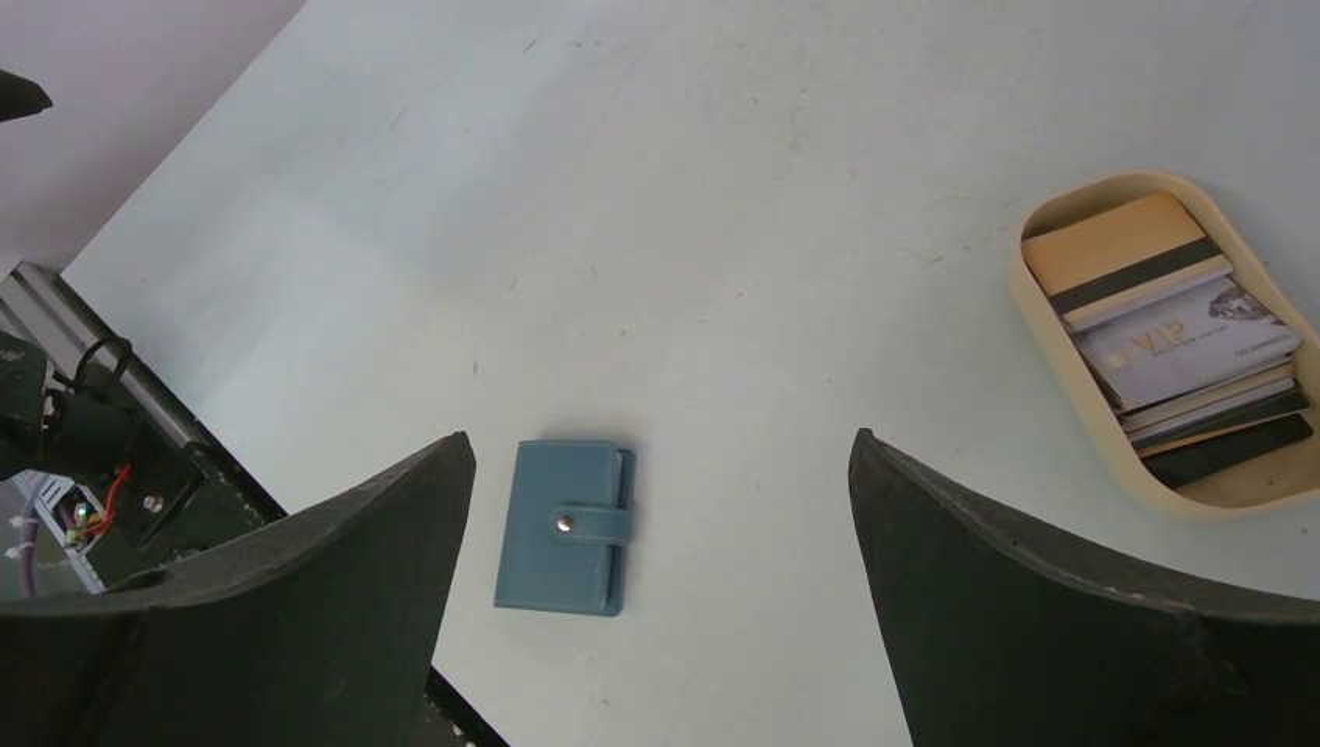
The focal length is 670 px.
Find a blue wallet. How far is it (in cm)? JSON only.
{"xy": [570, 522], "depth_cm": 40.5}
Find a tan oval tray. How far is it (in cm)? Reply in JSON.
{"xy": [1272, 481], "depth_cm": 33.2}
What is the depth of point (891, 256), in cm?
44.1
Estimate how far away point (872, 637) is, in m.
0.362
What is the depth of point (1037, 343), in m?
0.395
